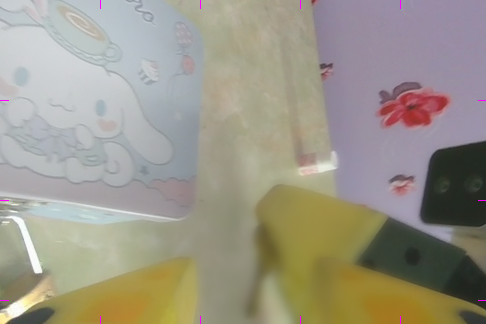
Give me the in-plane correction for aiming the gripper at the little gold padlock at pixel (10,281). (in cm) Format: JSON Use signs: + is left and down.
{"left_cm": 12.8, "down_cm": 8.0}
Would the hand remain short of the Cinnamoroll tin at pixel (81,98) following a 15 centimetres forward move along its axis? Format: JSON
{"value": false}
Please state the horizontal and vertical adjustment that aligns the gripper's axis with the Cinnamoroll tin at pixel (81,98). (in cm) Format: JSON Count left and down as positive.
{"left_cm": 7.7, "down_cm": -1.4}
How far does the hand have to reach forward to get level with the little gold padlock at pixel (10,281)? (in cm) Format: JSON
{"value_cm": 5.3}
